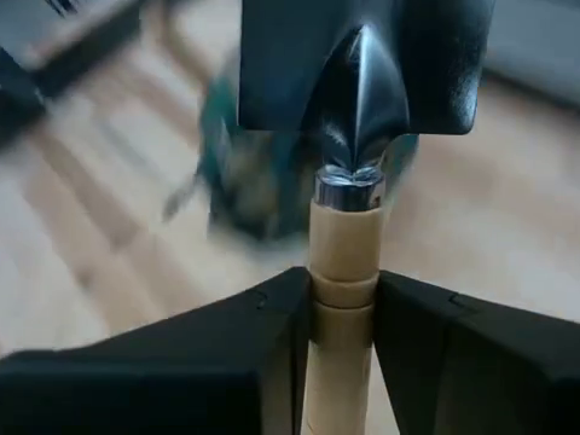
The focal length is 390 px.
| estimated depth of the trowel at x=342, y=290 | 4 inches |
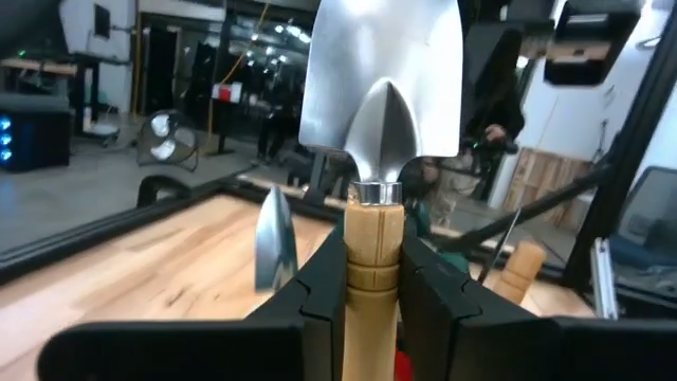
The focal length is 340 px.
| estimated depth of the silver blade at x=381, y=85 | 4 inches |
